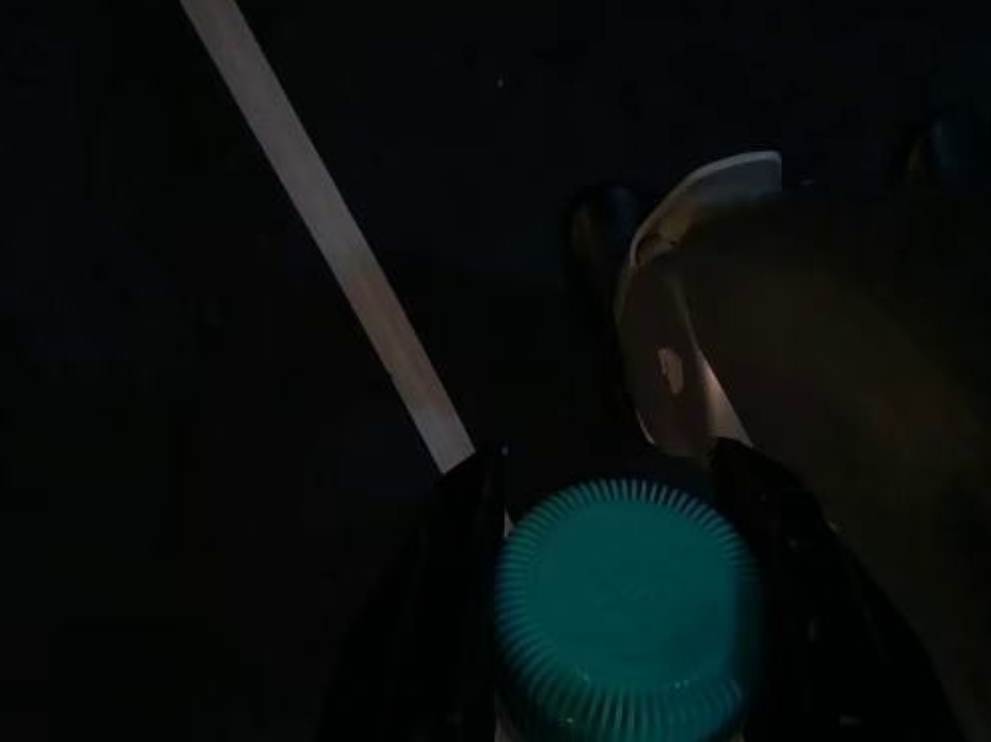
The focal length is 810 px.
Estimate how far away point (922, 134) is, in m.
0.56
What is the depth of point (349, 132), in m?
0.53
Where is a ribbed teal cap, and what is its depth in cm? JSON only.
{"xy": [627, 583], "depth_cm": 8.4}
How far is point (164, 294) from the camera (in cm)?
53.6
